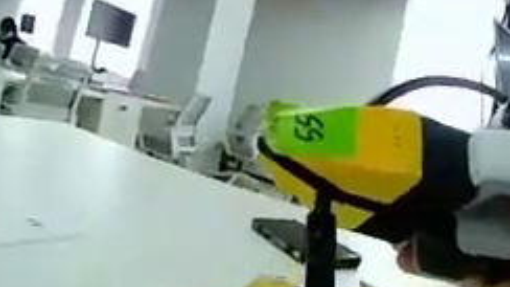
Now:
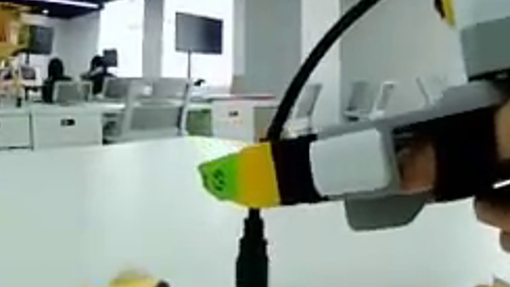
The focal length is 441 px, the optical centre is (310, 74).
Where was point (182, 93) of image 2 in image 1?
[83, 77]
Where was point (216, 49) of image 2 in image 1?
[124, 42]
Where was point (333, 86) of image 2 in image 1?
[224, 103]
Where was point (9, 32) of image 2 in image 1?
out of view
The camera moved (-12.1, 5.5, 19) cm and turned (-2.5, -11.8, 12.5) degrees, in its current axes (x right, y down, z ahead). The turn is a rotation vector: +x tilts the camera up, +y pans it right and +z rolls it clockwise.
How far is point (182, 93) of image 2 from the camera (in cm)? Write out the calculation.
Same point in image 1: (83, 77)
Lens distortion: too large to triangulate
Estimated depth ~ 260.4 cm
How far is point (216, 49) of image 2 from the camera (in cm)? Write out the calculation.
Same point in image 1: (124, 42)
Lens distortion: too large to triangulate
Estimated depth ~ 416.3 cm
